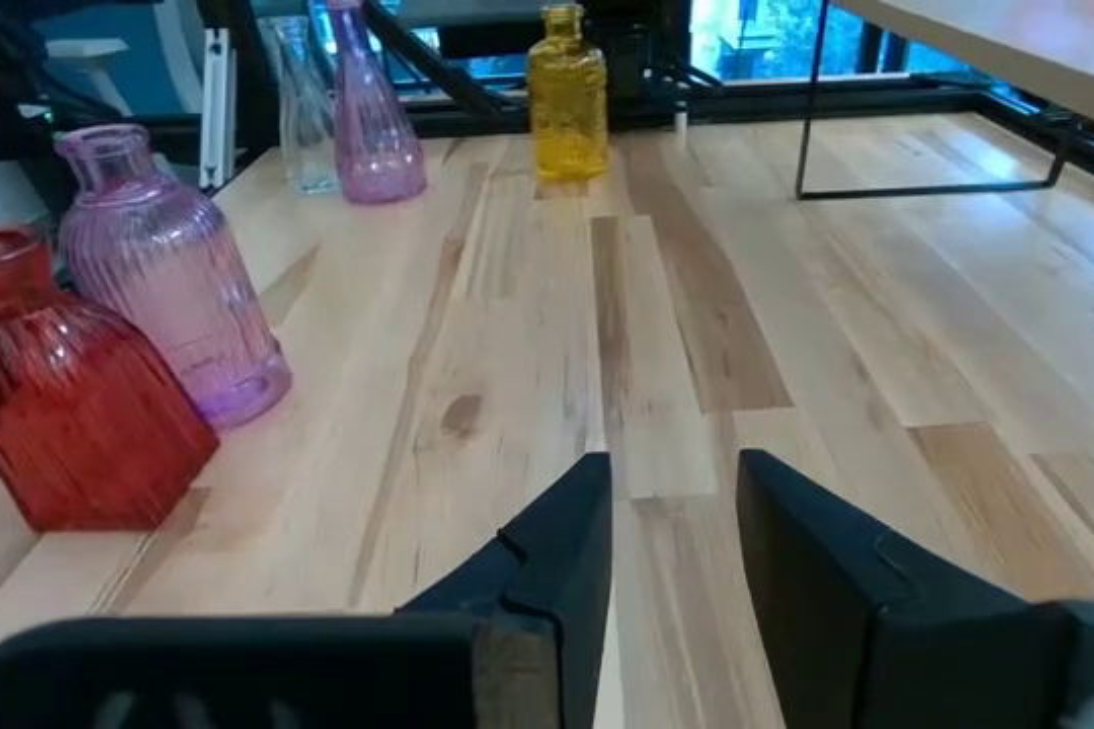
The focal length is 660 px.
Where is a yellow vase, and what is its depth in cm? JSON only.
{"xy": [568, 63], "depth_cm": 50.6}
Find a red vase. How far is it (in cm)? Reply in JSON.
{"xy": [96, 436], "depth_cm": 23.8}
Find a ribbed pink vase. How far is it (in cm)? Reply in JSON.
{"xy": [148, 246], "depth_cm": 25.9}
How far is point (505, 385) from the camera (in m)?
0.326
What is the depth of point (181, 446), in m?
0.270
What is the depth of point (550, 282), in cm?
41.1
